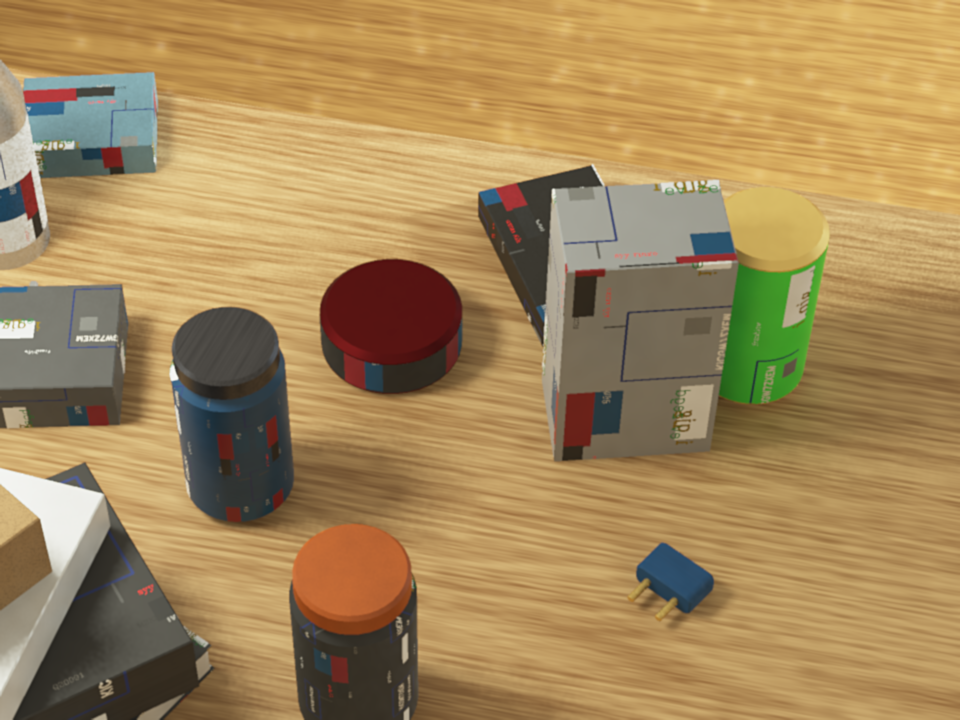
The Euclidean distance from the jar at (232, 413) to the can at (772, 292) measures 30.6 cm.
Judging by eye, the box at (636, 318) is 114.9 cm from the camera.
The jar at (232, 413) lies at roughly 112.6 cm from the camera.
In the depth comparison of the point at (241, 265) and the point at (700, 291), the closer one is the point at (700, 291).
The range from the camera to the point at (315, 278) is 132.9 cm.
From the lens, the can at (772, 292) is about 118.9 cm away.
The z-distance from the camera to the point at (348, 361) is 125.2 cm.
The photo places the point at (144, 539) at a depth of 119.5 cm.
